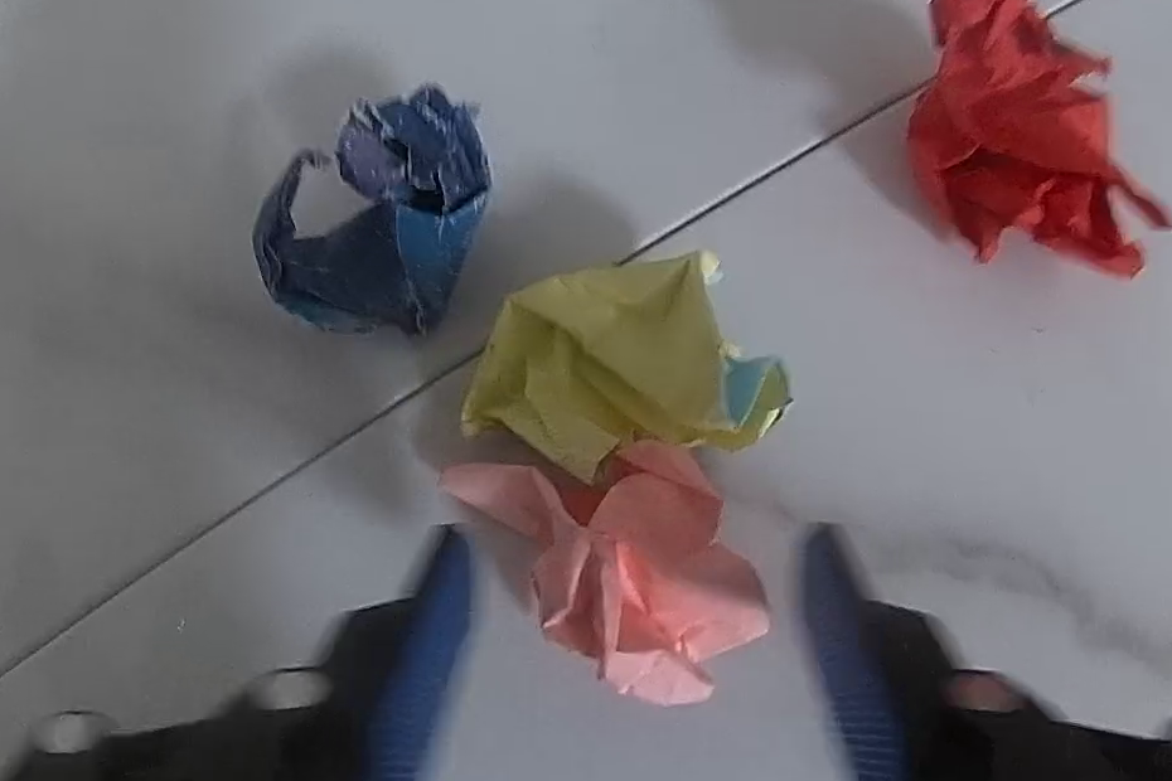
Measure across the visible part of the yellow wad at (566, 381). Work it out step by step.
Physical span ≈ 4.9 cm
Endpoints: (463, 407), (729, 343)
Apparent span = sqrt((729 - 463)^2 + (407 - 343)^2) = 274 px
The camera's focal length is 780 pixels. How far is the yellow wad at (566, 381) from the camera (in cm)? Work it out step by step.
Depth = focal length * physical span / apparent span = 780 * 4.9 / 274 = 13.9 cm
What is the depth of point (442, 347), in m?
0.156
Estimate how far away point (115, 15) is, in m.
0.199
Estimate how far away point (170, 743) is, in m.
0.067
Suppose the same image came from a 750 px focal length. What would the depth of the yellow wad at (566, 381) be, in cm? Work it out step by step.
Depth = focal length * physical span / apparent span = 750 * 4.9 / 274 = 13.4 cm
